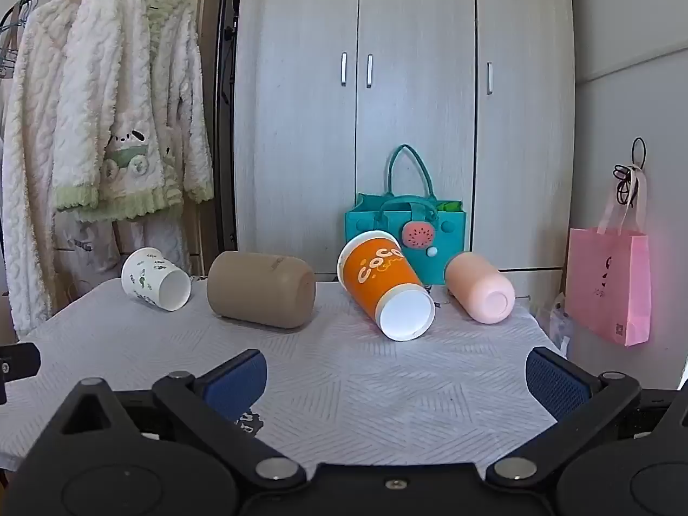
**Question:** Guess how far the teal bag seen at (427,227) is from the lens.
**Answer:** About 967 mm from the camera.

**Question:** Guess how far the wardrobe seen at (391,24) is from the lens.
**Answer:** About 1024 mm from the camera.

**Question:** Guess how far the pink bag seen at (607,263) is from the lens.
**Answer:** About 922 mm from the camera.

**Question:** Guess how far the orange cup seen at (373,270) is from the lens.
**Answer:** About 433 mm from the camera.

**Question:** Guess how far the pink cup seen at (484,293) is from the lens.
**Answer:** About 435 mm from the camera.

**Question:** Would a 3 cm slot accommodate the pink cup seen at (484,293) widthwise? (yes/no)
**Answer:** no

